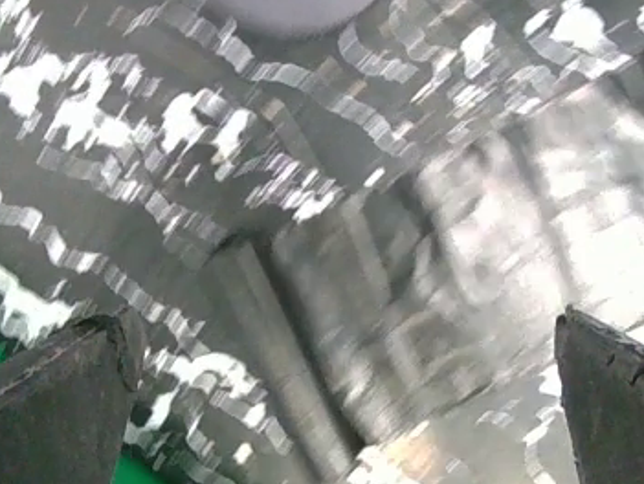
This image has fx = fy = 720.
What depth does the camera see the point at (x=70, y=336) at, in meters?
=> 0.123 meters
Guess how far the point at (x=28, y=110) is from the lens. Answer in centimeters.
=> 37.5 centimeters
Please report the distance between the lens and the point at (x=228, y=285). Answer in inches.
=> 14.4 inches
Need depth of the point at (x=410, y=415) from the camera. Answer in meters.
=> 0.359 meters
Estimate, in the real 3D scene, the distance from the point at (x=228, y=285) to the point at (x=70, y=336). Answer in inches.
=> 9.6 inches
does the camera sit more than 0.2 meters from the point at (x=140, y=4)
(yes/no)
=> yes
